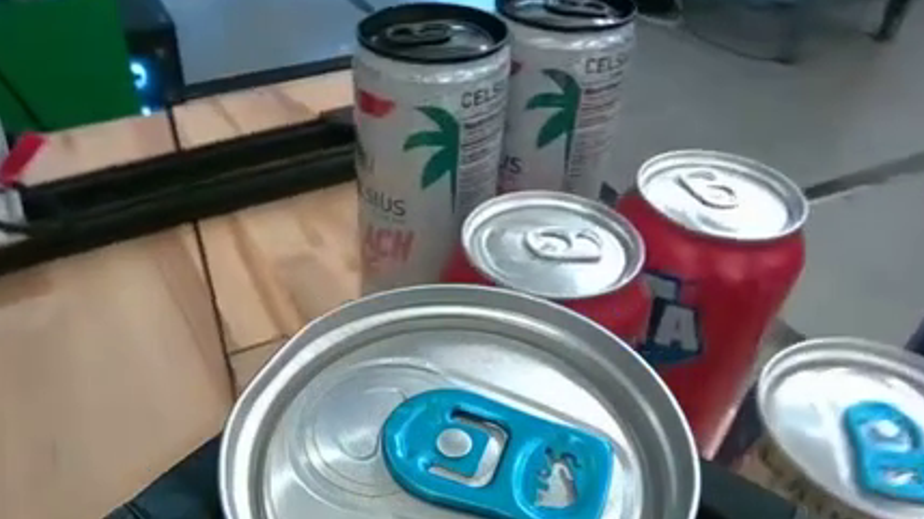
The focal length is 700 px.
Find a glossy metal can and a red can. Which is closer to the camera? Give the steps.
Glossy metal can: at (892, 451), depth ≈ 14.0 cm
Red can: at (548, 246), depth ≈ 21.0 cm
Compare the depths: 14.0 < 21.0
Answer: glossy metal can
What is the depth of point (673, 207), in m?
0.22
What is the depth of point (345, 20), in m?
3.04
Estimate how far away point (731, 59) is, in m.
2.79
